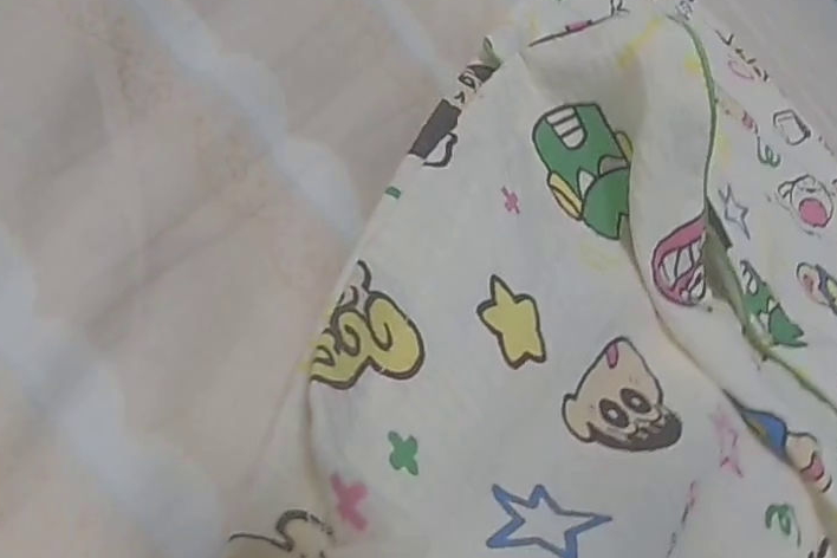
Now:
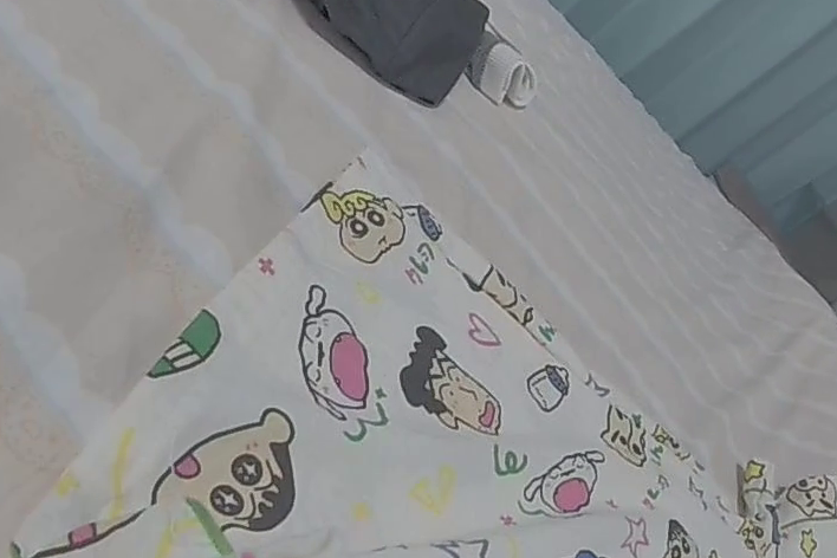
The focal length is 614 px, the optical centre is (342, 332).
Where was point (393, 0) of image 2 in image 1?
out of view
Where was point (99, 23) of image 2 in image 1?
out of view
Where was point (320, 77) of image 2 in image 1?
out of view
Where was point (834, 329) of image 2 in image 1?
out of view
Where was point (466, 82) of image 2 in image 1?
out of view
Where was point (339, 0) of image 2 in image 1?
out of view
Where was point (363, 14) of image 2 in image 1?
out of view
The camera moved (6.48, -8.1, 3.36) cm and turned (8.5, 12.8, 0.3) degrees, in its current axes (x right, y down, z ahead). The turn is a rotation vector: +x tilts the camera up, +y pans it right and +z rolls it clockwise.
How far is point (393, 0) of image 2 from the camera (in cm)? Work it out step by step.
In image 1: out of view, so can't triangulate
Depth by eye ≈ 37.8 cm
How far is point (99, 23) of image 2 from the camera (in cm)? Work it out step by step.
In image 1: out of view, so can't triangulate
Depth by eye ≈ 25.9 cm
